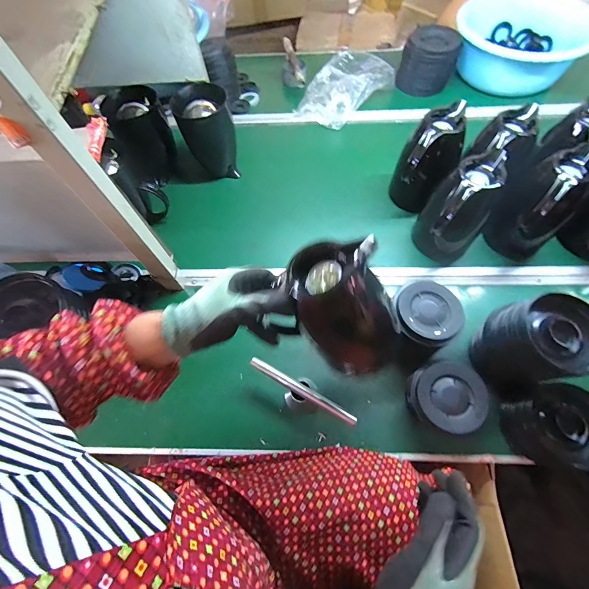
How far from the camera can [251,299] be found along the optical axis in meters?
0.323

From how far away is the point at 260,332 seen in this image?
386mm

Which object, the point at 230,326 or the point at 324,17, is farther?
the point at 324,17

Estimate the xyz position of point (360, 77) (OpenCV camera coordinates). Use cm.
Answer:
(19.1, -62.4, 87.3)

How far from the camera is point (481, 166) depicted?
56.0cm

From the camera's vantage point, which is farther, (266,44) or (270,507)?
(266,44)

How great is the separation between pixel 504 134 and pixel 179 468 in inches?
30.94

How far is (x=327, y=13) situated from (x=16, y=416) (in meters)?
1.802

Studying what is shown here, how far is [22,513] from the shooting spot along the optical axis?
0.600 feet

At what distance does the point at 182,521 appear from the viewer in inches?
10.16

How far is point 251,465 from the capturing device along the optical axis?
0.461m

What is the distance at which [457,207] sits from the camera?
52.7 centimetres

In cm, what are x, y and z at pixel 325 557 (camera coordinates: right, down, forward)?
(3.9, 33.3, 38.4)

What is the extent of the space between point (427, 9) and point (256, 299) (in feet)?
7.658

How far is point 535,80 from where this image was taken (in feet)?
2.958

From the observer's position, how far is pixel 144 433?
567mm

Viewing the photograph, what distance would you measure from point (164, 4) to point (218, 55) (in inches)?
7.19

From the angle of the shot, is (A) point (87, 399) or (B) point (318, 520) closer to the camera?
(A) point (87, 399)

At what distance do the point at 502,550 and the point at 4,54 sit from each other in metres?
0.901

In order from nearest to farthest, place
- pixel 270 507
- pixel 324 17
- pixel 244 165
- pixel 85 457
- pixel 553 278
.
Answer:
pixel 85 457
pixel 270 507
pixel 553 278
pixel 244 165
pixel 324 17

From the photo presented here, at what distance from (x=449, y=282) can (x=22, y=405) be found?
2.339ft

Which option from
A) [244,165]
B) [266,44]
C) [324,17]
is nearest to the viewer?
[244,165]

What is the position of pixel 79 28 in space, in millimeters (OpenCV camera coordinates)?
(-361, -447, 510)
